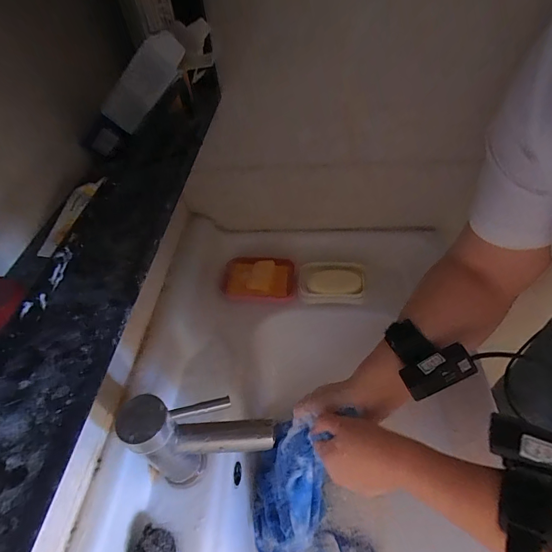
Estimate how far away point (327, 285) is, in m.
0.580
